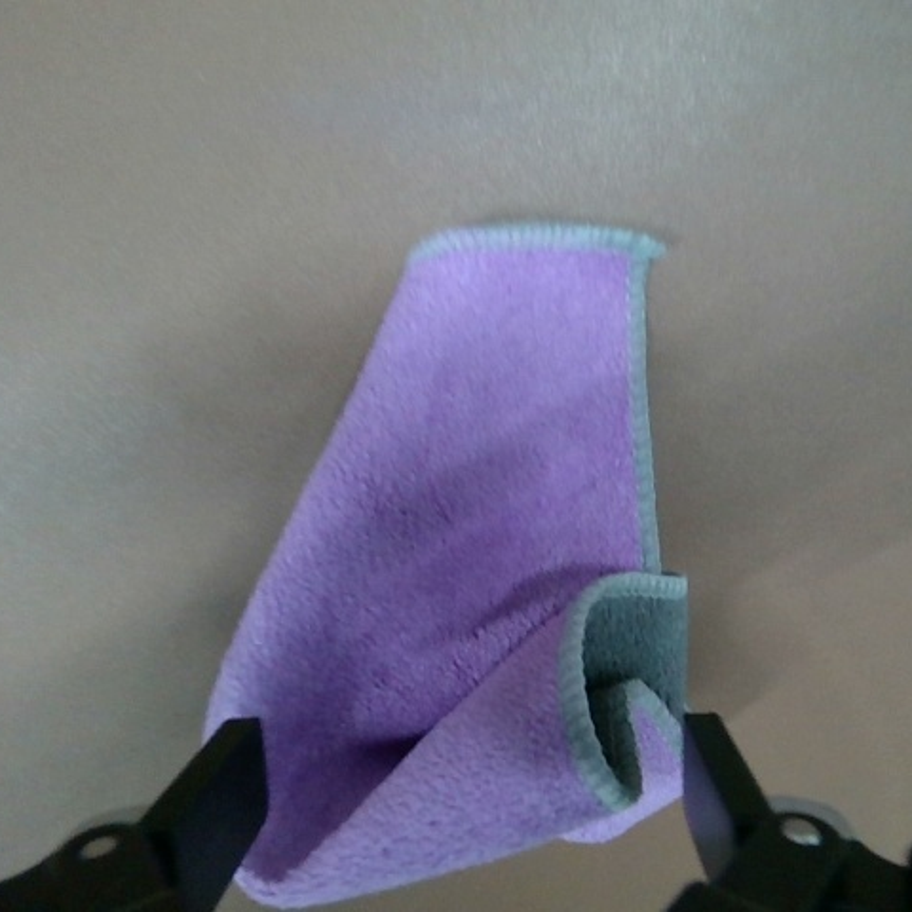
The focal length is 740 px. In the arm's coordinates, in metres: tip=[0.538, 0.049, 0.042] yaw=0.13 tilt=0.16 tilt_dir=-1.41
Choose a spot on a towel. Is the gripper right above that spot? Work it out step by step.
Towel: at (455, 656)
Going straight down, the gripper lands at: (476, 726)
Error right in the picture ≈ -0.007 m
Error up in the picture ≈ 0.003 m
Picture right, in the arm's axes = (cos(yaw), sin(yaw)) = (cos(0.13), sin(0.13)) = (0.992, 0.130)
Picture up, in the arm's axes = (-sin(yaw), cos(yaw)) = (-0.130, 0.992)
Move = error right × picture right + error up × picture up = -0.007 × (0.992, 0.130) + 0.003 × (-0.130, 0.992) = (-0.007, 0.002) m
Target = tip + move = (0.538, 0.049) + (-0.007, 0.002) = (0.531, 0.051) m
Length of the move = √((-0.007)² + 0.002²) = 0.007 m
Lined up (within 0.02 m)? 0.007 < 0.02, so yes
